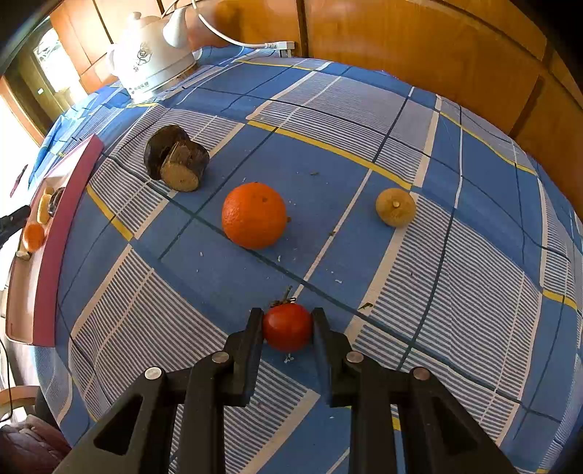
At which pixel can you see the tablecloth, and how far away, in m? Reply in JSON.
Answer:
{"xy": [473, 292], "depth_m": 0.116}

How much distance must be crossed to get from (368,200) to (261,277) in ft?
0.300

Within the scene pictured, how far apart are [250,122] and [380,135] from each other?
12.6 centimetres

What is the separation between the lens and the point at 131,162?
7.59 inches

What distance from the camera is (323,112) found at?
191mm

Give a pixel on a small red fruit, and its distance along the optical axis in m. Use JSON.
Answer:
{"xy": [288, 326], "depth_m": 0.106}

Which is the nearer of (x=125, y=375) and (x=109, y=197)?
(x=125, y=375)

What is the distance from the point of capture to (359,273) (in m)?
0.131

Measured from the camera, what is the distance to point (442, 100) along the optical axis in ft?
0.645

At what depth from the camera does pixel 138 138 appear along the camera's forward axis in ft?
0.680

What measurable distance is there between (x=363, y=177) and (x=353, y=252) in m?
0.063

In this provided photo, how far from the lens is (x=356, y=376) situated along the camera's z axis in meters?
0.070

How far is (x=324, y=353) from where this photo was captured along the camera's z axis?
84mm

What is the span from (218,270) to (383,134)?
18.5 cm

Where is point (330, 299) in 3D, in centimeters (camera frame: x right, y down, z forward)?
(2.5, 2.6, 12.7)

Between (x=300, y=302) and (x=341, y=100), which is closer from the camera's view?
(x=300, y=302)

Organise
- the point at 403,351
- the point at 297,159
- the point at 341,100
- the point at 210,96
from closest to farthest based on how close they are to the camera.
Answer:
the point at 403,351 < the point at 297,159 < the point at 341,100 < the point at 210,96

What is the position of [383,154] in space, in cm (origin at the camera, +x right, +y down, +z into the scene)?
(8.2, -8.6, 16.5)

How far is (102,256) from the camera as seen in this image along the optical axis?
149 millimetres
